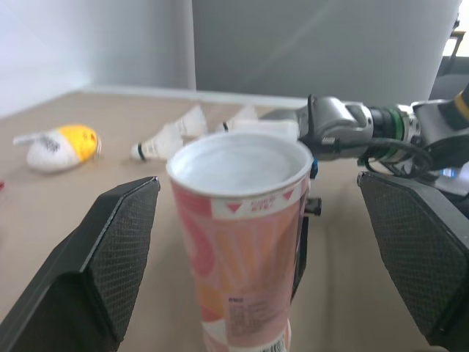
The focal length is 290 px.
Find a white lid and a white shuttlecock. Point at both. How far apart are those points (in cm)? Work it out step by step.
White lid: at (233, 164), depth: about 14.9 cm
White shuttlecock: at (165, 143), depth: about 42.6 cm
Gap across the image: about 11.1 cm
Depth gap = 42.6 - 14.9 = 27.7 cm
Distance = sqrt(gap across the image^2 + depth gap^2) = sqrt(11.1^2 + 27.7^2) = 29.8 cm
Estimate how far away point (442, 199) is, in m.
0.07
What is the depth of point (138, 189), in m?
0.08
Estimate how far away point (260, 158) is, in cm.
15.3
